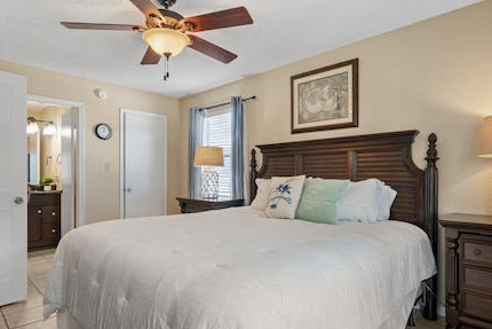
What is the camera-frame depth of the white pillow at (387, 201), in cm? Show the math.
Edges: (383, 182), (381, 221)
True span parallel to the image plane: about 33.7 cm
Span in the image = sqrt((383 - 381)^2 + (221 - 182)^2) = 39 px
Focal length: about 290 px
Depth = focal length * true span / span in the image = 290 * 33.7 / 39 = 250.6 cm
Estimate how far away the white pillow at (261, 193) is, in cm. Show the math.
Edges: (264, 178), (257, 210)
True span parallel to the image plane: about 34.9 cm
Span in the image = sqrt((264 - 257)^2 + (210 - 178)^2) = 33 px
Depth = focal length * true span / span in the image = 290 * 34.9 / 33 = 306.7 cm
